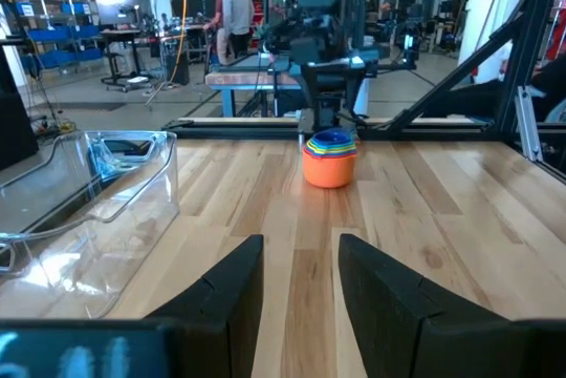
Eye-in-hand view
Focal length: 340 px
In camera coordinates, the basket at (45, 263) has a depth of 0.30 metres.
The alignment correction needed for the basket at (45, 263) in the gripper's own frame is 0.22 metres left and 0.11 metres down.
